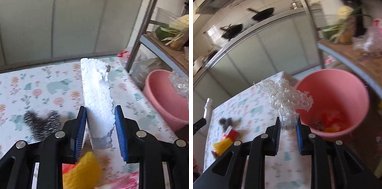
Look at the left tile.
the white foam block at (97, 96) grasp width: 3 cm
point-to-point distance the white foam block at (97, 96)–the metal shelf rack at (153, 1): 62 cm
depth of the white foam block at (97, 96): 13 cm
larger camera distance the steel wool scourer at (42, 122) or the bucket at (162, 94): the bucket
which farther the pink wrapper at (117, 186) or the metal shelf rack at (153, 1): the metal shelf rack
